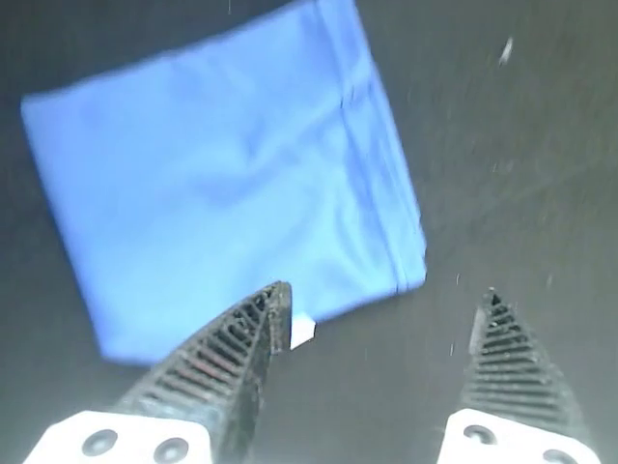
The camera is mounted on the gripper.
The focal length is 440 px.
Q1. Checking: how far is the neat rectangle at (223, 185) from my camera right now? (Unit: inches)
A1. 9.8 in

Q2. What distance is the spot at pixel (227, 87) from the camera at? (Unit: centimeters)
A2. 24.6 cm

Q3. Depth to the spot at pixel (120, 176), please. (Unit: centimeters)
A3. 24.8 cm

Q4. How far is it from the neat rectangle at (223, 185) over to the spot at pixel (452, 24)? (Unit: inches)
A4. 6.3 in

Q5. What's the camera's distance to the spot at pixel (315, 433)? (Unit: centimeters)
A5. 25.6 cm

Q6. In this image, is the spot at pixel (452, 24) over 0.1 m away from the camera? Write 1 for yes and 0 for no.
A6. 1

